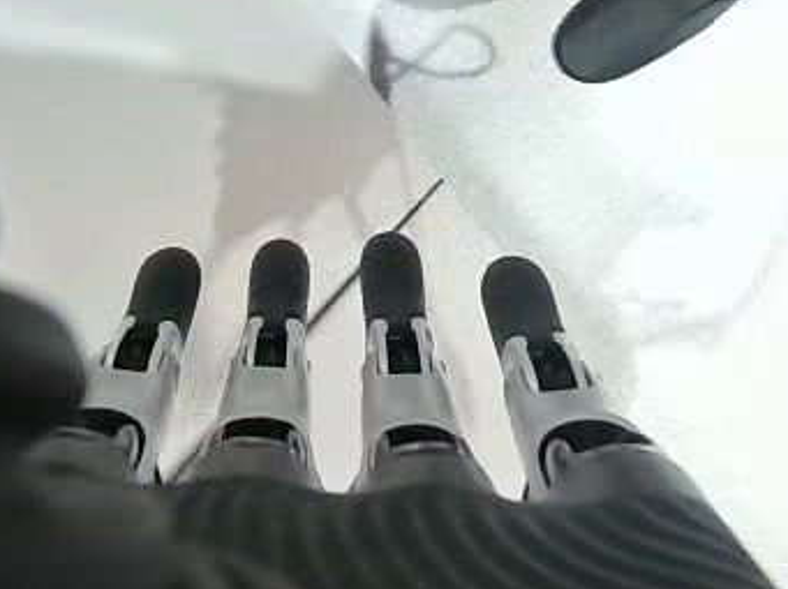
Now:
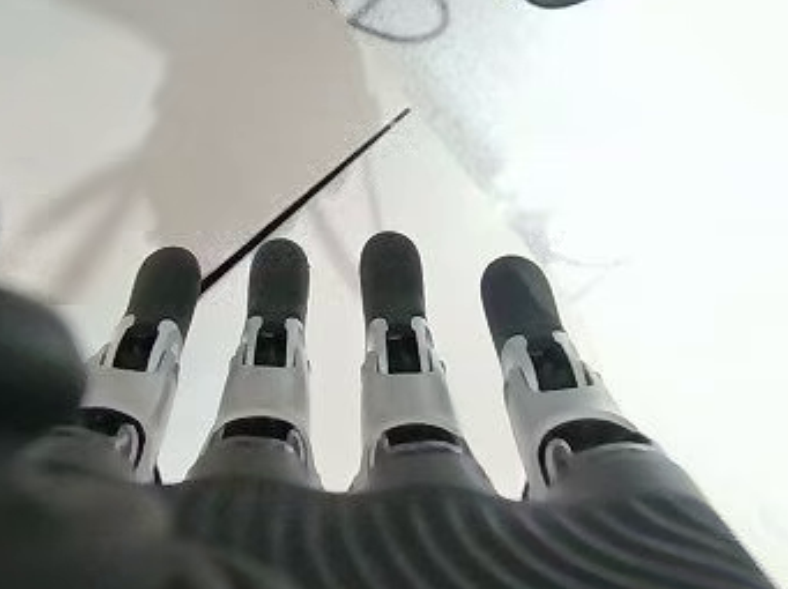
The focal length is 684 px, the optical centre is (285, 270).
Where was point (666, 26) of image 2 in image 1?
[707, 101]
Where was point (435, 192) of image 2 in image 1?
[463, 271]
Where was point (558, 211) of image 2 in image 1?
[593, 283]
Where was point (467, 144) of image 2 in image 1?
[500, 212]
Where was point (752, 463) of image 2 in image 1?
out of view
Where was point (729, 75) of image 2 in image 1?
[773, 151]
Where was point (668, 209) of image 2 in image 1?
[710, 286]
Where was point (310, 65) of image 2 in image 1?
[337, 145]
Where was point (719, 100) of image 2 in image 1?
[764, 177]
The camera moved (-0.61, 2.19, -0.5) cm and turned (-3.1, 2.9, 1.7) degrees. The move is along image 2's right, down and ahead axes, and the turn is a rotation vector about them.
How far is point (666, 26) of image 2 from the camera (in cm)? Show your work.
Same point in image 1: (707, 101)
Lens distortion: small
Corrected for the turn = (707, 101) rotated by (3.1, -2.9, -1.7) degrees = (661, 55)
Shift in y = 55 − 26 = 29 px
Pixels from centre = 55 − 270 = -215 px
Depth = (focal length × move down − pixels from centre × move ahead) ÷ shift = (684 × 2.19 − (-215) × (-0.5)) ÷ 29 = (1497.96 − 107.5) ÷ 29 = 1390.46 ÷ 29 = 47.9 cm
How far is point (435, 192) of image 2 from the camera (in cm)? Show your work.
Same point in image 1: (463, 271)
Lens distortion: small
Corrected for the turn = (463, 271) rotated by (3.1, -2.9, -1.7) degrees = (426, 229)
Shift in y = 229 − 192 = 37 px
Pixels from centre = 229 − 270 = -41 px
Depth = (focal length × move down − pixels from centre × move ahead) ÷ shift = (684 × 2.19 − (-41) × (-0.5)) ÷ 37 = (1497.96 − 20.5) ÷ 37 = 1477.46 ÷ 37 = 39.9 cm
